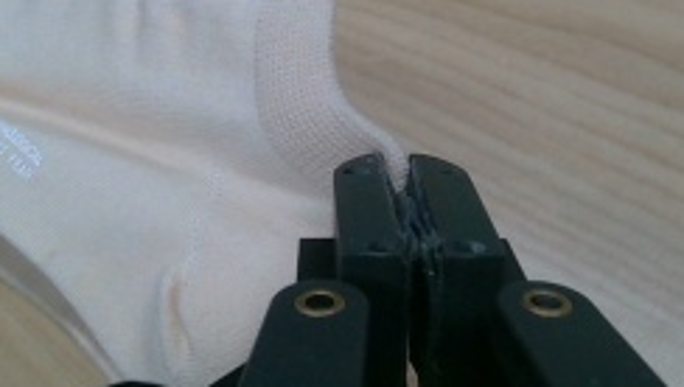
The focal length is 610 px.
The image puts the point at (466, 51) at a depth of 7.2 inches.
The camera depth at the point at (374, 46) is 7.6 inches.
From where the picture was taken, the point at (615, 265) is about 5.6 inches away.
